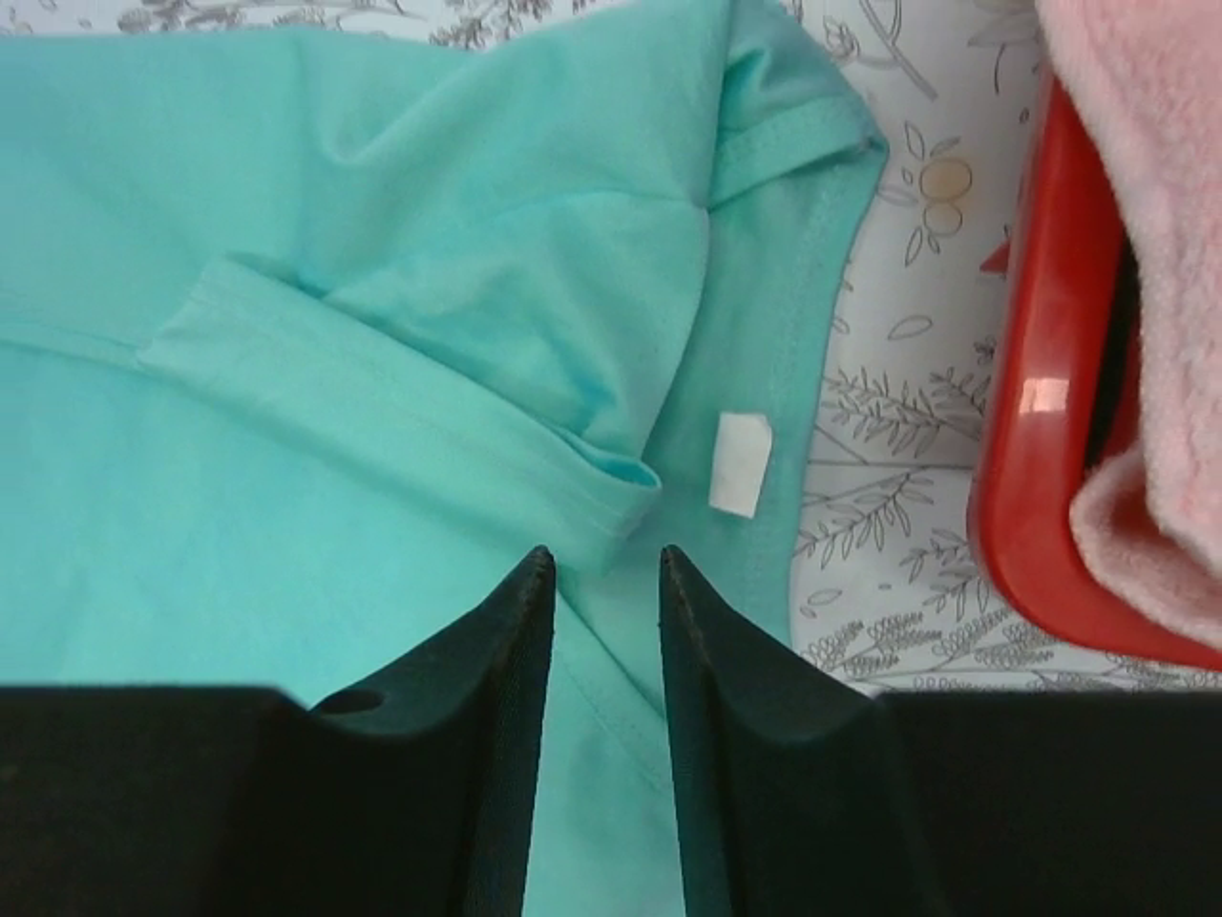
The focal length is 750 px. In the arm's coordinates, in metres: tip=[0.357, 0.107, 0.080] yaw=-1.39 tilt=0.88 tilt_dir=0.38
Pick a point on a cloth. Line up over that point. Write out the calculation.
Cloth: pixel (1135, 62)
Going straight down, the gripper lands at: (663, 531)
Gap right in the image ≈ 0.085 m
Gap up in the image ≈ 0.079 m
Image right, in the arm's axes = (cos(yaw), sin(yaw)) = (cos(-1.39), sin(-1.39)) = (0.180, -0.984)
Image up, in the arm's axes = (-sin(yaw), cos(yaw)) = (0.984, 0.180)
Move = gap right × image right + gap up × image up = 0.085 × (0.180, -0.984) + 0.079 × (0.984, 0.180) = (0.093, -0.069) m
Target = tip + move = (0.357, 0.107) + (0.093, -0.069) = (0.450, 0.038) m
Distance to move = √(0.093² + (-0.069)²) = 0.116 m
Already lined up (within 0.02 m)? 0.116 ≥ 0.02, so no
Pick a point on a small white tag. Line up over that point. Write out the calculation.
Small white tag: pixel (745, 434)
Going straight down, the gripper lands at: (663, 531)
Gap right in the image ≈ 0.023 m
Gap up in the image ≈ 0.028 m
Image right, in the arm's axes = (cos(yaw), sin(yaw)) = (cos(-1.39), sin(-1.39)) = (0.180, -0.984)
Image up, in the arm's axes = (-sin(yaw), cos(yaw)) = (0.984, 0.180)
Move = gap right × image right + gap up × image up = 0.023 × (0.180, -0.984) + 0.028 × (0.984, 0.180) = (0.032, -0.018) m
Target = tip + move = (0.357, 0.107) + (0.032, -0.018) = (0.389, 0.089) m
Distance to move = √(0.032² + (-0.018)²) = 0.037 m
Already lined up (within 0.02 m)? 0.037 ≥ 0.02, so no
